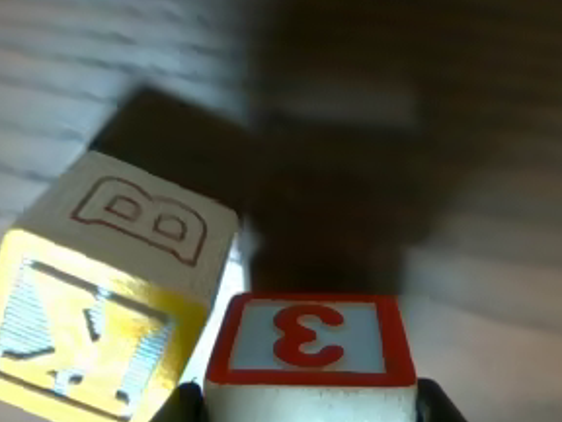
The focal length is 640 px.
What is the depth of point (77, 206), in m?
0.097
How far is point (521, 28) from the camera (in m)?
0.100
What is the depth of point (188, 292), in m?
0.092
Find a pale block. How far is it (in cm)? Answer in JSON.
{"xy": [112, 260], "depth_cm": 9.0}
